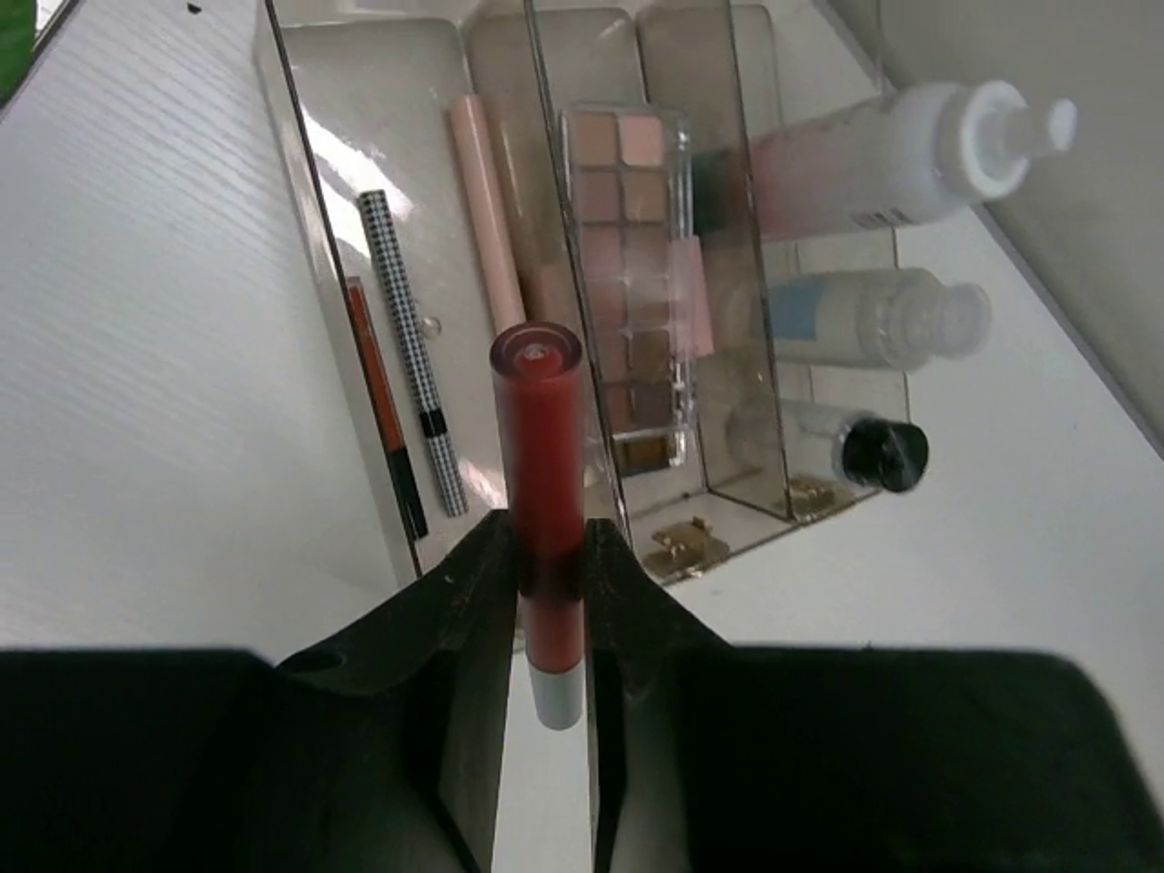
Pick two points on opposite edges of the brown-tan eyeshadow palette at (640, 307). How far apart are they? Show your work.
Real span ≈ 14.7 cm
Endpoints: (622, 106), (655, 468)
Span in pixels = √((655 − 622)² + (468 − 106)²) = 364 px
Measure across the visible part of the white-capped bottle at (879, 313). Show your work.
Real span ≈ 3.8 cm
Endpoints: (879, 270), (879, 368)
Span in pixels = 368 − 270 = 98 px
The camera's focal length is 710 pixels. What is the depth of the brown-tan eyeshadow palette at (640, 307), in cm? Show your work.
Depth = focal length × real span ÷ span in pixels = 710 × 14.7 ÷ 364 = 28.7 cm
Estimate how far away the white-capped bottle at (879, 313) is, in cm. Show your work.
Depth = focal length × real span ÷ span in pixels = 710 × 3.8 ÷ 98 = 27.5 cm
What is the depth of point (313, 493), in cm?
27.2
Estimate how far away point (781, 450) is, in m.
0.29
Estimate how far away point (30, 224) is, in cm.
22.1
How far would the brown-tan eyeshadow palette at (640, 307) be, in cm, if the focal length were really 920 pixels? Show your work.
Depth = focal length × real span ÷ span in pixels = 920 × 14.7 ÷ 364 = 37.2 cm
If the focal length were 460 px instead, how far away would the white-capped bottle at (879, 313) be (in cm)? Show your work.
Depth = focal length × real span ÷ span in pixels = 460 × 3.8 ÷ 98 = 17.8 cm
